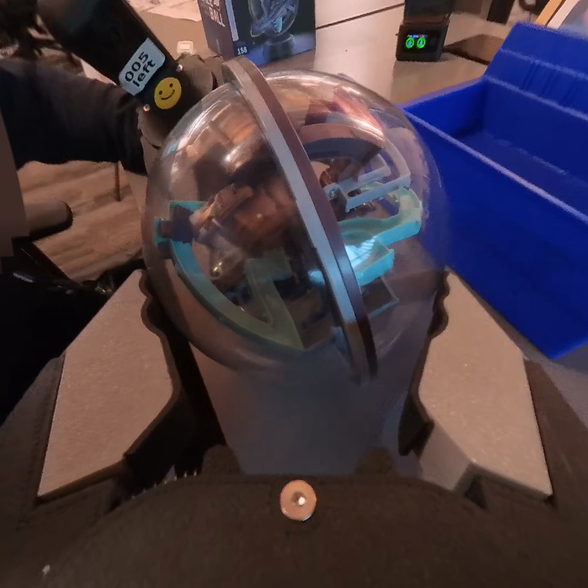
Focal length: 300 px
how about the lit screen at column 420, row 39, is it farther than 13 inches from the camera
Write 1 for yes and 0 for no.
1
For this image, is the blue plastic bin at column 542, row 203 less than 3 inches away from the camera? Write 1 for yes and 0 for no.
0
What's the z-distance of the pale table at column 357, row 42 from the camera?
23.9 inches.
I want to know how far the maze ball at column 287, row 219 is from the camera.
3.8 inches.
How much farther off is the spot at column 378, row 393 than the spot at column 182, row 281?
3.6 inches.
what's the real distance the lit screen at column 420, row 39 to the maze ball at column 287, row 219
23.8 inches.
